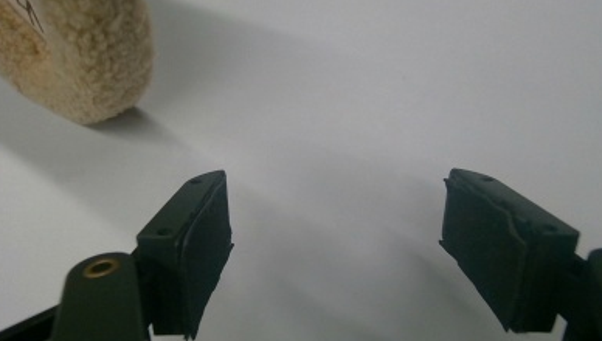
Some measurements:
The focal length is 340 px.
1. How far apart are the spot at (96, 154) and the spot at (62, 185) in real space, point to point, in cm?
Approx. 2.0 centimetres.
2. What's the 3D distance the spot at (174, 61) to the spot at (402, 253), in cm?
Approx. 16.4 centimetres.
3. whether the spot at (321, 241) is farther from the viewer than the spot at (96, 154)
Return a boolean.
False
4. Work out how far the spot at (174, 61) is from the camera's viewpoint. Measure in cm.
Approx. 19.9 centimetres.
